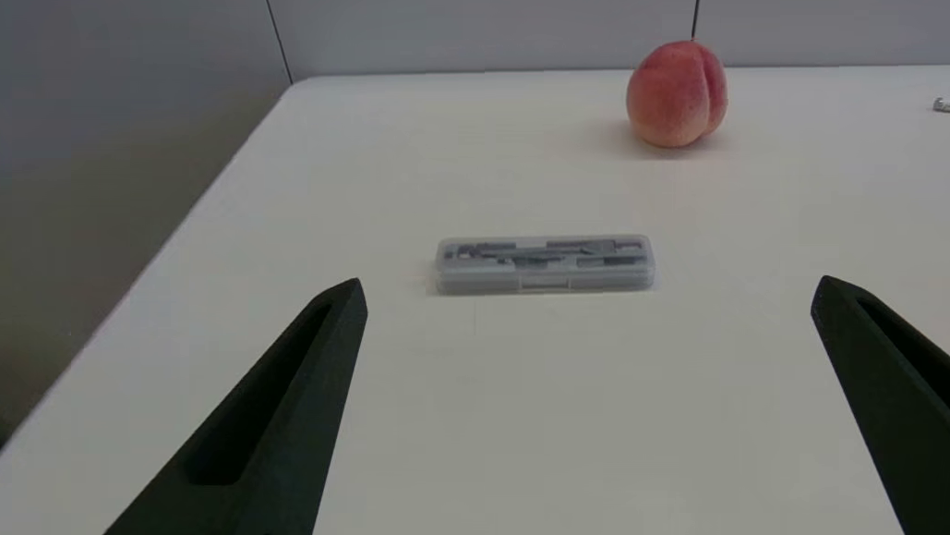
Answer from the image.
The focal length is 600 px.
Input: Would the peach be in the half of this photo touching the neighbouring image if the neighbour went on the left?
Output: No
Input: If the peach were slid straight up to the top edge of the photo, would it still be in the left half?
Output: No
